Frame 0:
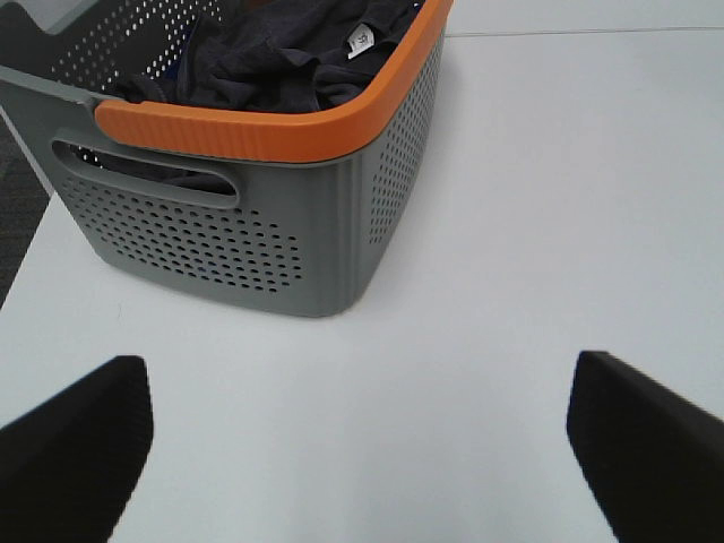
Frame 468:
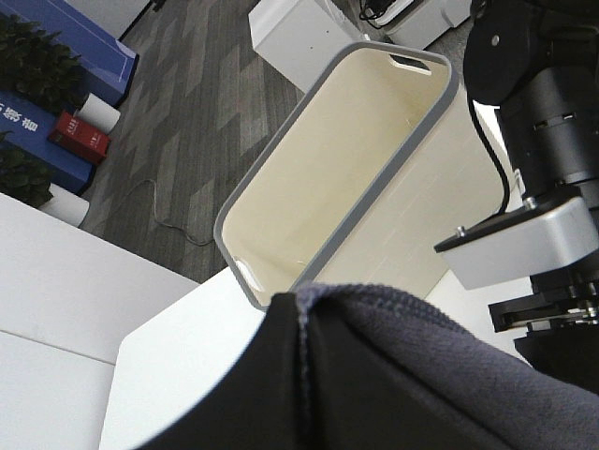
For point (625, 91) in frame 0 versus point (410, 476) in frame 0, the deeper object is point (625, 91) in frame 0.
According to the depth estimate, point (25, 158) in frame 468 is 458.9 centimetres from the camera.
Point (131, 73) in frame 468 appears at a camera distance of 624.7 centimetres.
